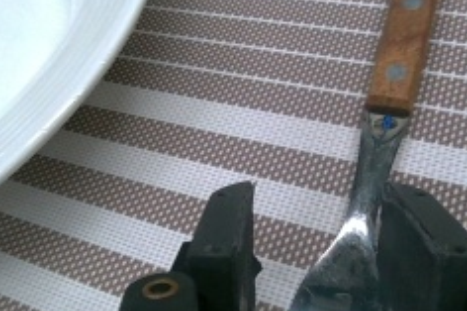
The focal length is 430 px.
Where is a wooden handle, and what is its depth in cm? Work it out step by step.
Position in the image: (412, 0)
Edge pixels: (384, 28), (429, 38)
Size in pixels = √((429 − 384)² + (38 − 28)²) = 46 px
Actual size ≈ 1.4 cm
Depth = focal length × actual size ÷ size in pixels = 430 × 1.4 ÷ 46 = 13.1 cm
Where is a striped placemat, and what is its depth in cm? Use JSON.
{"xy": [224, 103], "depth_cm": 14.2}
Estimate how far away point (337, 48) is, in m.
0.143
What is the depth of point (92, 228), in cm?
13.1
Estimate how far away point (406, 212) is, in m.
0.081
